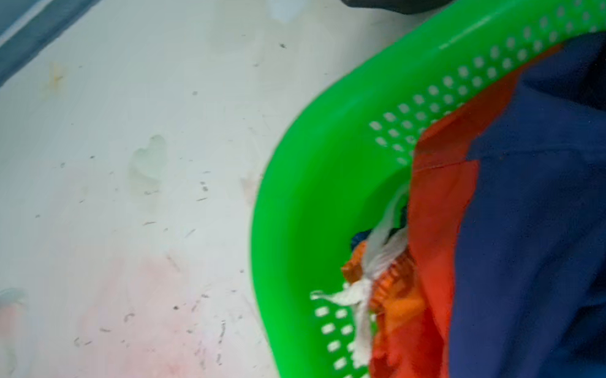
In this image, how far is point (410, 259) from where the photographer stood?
0.522 feet

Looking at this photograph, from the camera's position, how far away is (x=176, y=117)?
0.36 metres

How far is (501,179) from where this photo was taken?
0.417 feet

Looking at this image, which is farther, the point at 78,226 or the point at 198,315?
the point at 78,226

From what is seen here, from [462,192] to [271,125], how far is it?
19.4 cm

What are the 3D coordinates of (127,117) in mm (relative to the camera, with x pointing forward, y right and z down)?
(386, -135, -54)

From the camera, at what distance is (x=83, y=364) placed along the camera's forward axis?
1.238 feet

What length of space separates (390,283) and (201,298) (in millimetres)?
196

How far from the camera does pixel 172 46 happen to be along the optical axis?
0.37 metres

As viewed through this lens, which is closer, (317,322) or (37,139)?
(317,322)

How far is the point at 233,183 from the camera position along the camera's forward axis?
32.2 centimetres

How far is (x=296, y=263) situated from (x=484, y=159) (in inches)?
3.54

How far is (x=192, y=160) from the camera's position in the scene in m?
0.34

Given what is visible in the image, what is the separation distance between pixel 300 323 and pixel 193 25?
10.45 inches

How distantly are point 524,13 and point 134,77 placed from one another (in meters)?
0.33

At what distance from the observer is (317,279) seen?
7.32 inches

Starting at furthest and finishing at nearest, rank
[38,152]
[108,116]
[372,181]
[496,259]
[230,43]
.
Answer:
[38,152], [108,116], [230,43], [372,181], [496,259]

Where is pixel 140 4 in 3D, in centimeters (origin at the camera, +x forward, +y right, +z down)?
(39.5, -12.9, -14.5)

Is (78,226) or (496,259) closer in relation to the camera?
(496,259)

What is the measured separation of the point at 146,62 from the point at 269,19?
0.12 metres

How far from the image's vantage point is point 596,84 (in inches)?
5.26

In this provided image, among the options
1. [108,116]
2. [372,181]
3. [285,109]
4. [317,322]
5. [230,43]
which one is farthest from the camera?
[108,116]

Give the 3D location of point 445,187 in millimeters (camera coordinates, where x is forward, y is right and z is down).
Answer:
(143, 52, 0)
